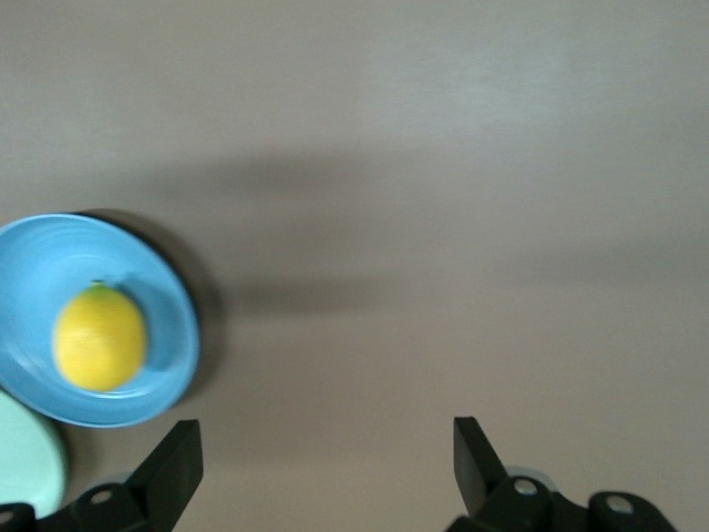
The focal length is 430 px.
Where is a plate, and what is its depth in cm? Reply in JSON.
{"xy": [33, 251], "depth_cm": 35.7}
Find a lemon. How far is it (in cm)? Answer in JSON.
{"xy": [100, 337], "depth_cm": 32.7}
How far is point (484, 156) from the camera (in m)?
0.33
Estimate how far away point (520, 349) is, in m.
0.37
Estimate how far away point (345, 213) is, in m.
0.34
